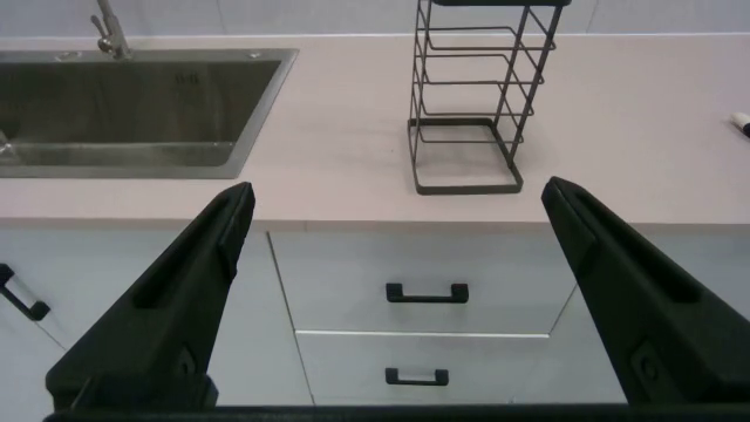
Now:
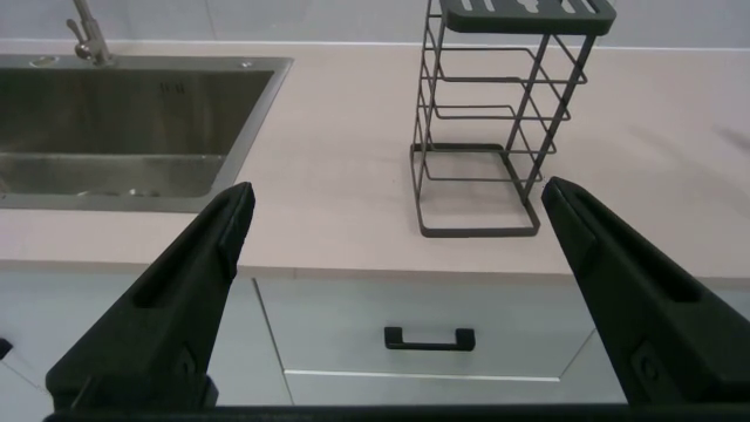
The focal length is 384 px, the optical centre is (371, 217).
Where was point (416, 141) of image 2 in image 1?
[412, 116]
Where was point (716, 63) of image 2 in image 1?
[696, 47]
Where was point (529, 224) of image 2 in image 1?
[513, 182]
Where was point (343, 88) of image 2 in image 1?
[346, 74]
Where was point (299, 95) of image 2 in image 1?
[305, 80]
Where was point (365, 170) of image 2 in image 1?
[366, 142]
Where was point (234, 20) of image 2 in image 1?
[243, 15]
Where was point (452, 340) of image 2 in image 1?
[448, 294]
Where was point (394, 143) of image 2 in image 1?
[391, 120]
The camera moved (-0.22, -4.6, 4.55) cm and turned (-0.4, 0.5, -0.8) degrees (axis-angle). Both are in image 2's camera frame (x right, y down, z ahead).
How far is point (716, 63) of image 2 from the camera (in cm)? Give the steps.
Match in image 1: (696, 47)
Lens distortion: too large to triangulate
Depth ≈ 69.9 cm
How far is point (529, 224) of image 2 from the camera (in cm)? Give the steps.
Match in image 1: (513, 182)
Lens distortion: small
Without the rotation = (513, 182) rotated by (0.4, -0.5, 0.8) degrees = (510, 181)
Shift in y = 181 - 224 = -43 px
Pixels from centre = 181 - 217 = -36 px
Depth = (focal length · move down - pixels from centre · move ahead) / shift = (384 · (-4.6) - (-36) · 4.55) / (-43) = (-1766.4 - (-163.8)) / (-43) = -1602.6 / (-43) = 37.3 cm
